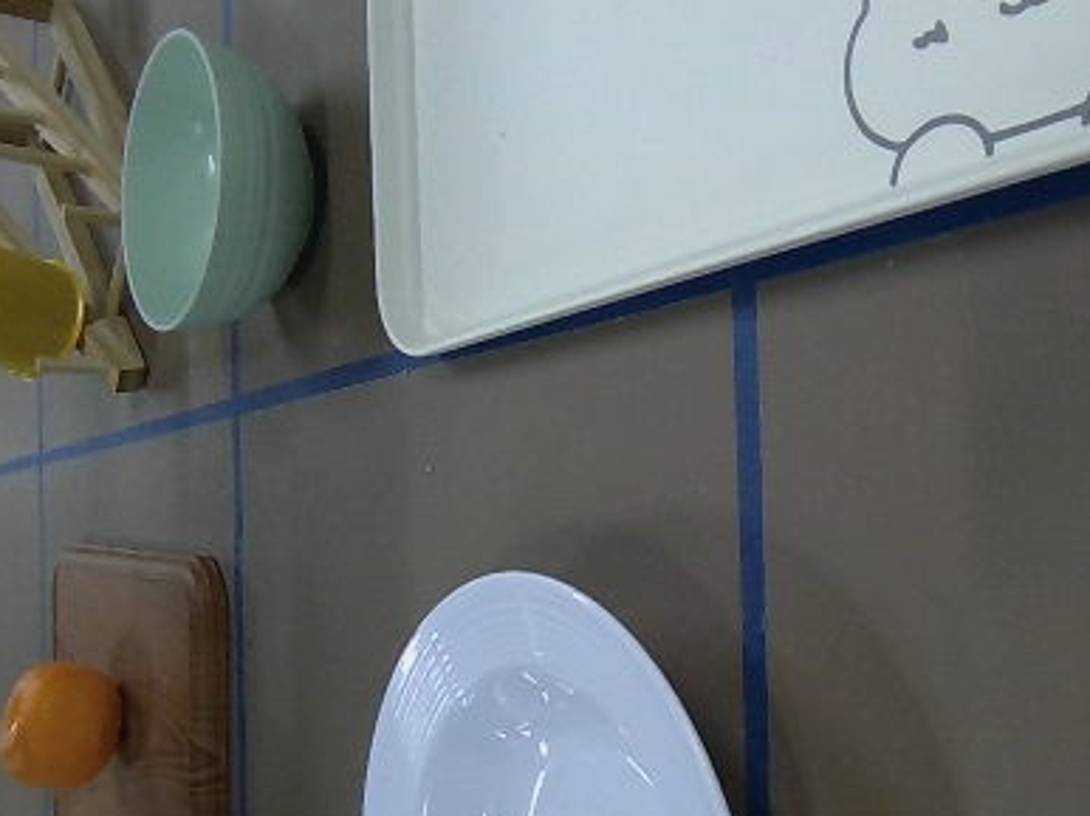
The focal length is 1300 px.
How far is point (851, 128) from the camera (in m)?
0.341
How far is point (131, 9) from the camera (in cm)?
80.9
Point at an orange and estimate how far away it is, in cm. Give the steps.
Location: (66, 712)
Endpoints: (50, 786), (71, 663)
Apparent size = sqrt((71 - 50)^2 + (786 - 663)^2) = 125 px
True size ≈ 7.3 cm
Depth = focal length * true size / apparent size = 1300 * 7.3 / 125 = 75.9 cm
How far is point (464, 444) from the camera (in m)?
0.502
